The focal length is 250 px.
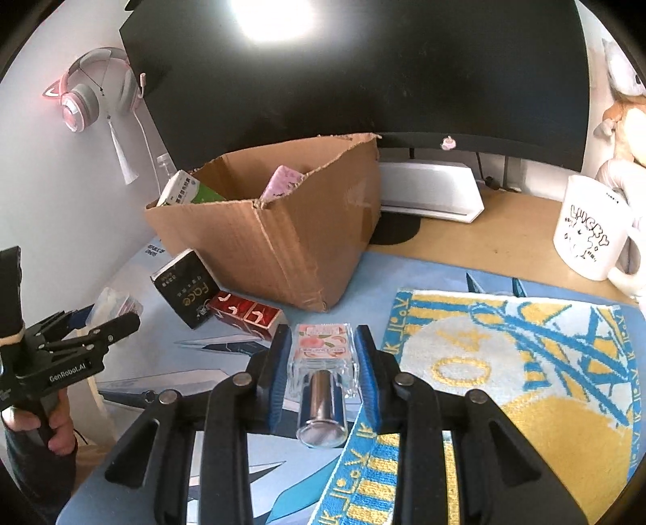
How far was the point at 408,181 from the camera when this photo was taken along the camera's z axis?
260 mm

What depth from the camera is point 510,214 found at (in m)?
0.254

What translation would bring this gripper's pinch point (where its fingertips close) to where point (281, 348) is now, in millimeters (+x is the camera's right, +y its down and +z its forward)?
(-17, -5, -33)

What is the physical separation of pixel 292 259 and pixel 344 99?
0.600 feet

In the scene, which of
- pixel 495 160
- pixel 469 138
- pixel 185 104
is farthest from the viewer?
pixel 495 160

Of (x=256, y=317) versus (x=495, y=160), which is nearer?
(x=256, y=317)

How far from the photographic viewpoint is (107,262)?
0.375 meters

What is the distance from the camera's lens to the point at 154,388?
6.64 inches

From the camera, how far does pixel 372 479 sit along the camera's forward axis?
0.098 meters

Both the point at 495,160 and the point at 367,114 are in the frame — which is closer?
the point at 367,114

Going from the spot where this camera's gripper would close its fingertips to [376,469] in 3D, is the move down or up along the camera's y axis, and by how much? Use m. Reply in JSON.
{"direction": "down", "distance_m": 0.075}

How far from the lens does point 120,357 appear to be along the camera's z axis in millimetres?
203

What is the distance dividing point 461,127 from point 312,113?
0.159 meters

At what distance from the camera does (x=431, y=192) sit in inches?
9.97

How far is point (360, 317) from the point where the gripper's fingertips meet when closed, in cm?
6.9

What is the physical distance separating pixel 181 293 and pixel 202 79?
0.919 feet

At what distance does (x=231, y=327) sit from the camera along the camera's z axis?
21.0 cm

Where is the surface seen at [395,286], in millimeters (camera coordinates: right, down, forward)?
(64, 15, 208)

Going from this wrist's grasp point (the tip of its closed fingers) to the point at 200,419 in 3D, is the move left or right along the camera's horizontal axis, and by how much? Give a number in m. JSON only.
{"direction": "left", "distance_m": 0.040}

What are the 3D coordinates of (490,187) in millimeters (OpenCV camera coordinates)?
(238, -114, 281)

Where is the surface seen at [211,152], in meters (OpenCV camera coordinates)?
(-0.169, -0.179, 0.327)

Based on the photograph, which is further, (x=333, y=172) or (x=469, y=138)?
(x=469, y=138)

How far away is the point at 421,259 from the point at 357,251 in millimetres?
66

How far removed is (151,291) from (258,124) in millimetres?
265

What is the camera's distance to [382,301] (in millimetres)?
199

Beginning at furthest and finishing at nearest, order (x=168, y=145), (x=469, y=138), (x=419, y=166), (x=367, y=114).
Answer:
(x=168, y=145) → (x=419, y=166) → (x=367, y=114) → (x=469, y=138)

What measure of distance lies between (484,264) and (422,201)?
10.5 cm
